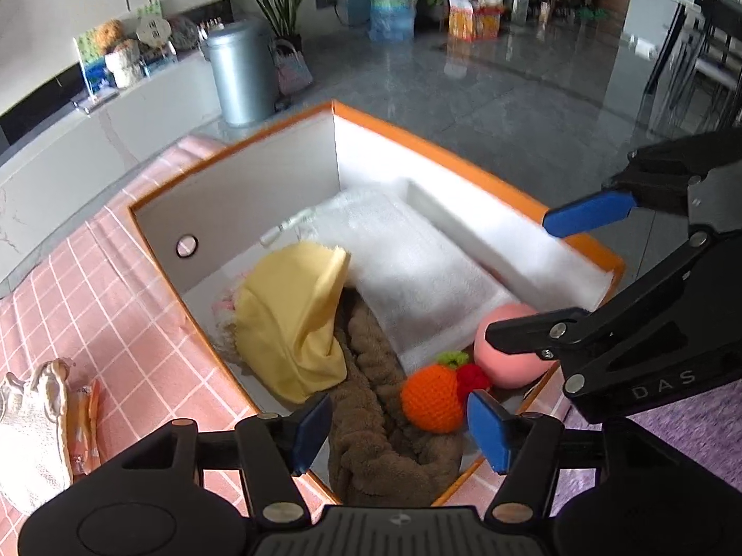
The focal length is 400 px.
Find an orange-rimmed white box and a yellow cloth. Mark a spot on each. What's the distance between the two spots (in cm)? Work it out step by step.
Orange-rimmed white box: at (230, 218), depth ≈ 31.4 cm
Yellow cloth: at (292, 323), depth ≈ 22.9 cm
Offset across the image ≈ 12.1 cm
Depth offset = 31.4 - 22.9 = 8.5 cm
Total distance = sqrt(offset across the image^2 + depth offset^2) = sqrt(12.1^2 + 8.5^2) = 14.8 cm
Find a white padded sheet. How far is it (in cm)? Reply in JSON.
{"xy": [408, 270], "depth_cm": 27.2}
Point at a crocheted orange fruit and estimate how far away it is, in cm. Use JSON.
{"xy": [431, 399], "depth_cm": 22.3}
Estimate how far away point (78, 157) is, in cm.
93.2
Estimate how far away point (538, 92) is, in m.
1.599
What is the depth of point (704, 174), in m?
0.121
